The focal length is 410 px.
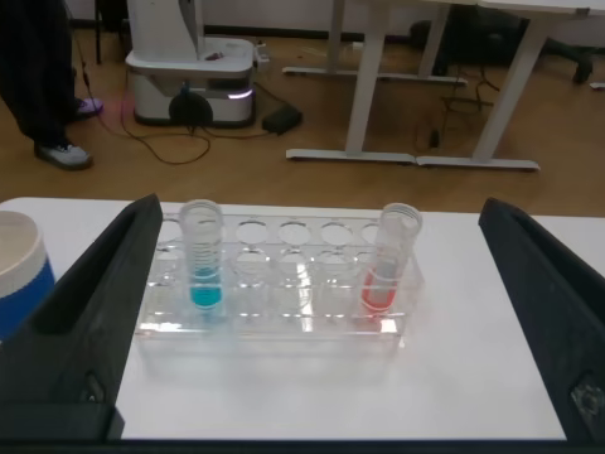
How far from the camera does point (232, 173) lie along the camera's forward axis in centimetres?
171.4

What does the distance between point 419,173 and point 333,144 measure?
423 mm

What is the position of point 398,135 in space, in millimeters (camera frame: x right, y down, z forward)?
(488, -464, 2079)

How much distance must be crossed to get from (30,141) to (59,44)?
0.454m

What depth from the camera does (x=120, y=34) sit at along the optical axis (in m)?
2.655

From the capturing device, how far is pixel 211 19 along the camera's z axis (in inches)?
117.66

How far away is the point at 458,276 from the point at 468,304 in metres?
0.035

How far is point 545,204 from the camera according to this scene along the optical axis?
1752 millimetres

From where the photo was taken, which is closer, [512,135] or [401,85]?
[512,135]

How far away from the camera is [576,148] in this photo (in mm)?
2148

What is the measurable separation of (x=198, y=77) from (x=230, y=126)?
27.1 centimetres

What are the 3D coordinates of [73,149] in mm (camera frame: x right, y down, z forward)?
(-942, -319, 1636)

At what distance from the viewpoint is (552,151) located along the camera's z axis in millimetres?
2091

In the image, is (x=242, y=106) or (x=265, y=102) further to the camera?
(x=265, y=102)

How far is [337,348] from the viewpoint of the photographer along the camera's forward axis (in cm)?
35.0

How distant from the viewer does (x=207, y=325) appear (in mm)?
353

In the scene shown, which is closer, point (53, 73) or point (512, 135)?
point (53, 73)

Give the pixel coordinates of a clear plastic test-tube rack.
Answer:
(271,331)
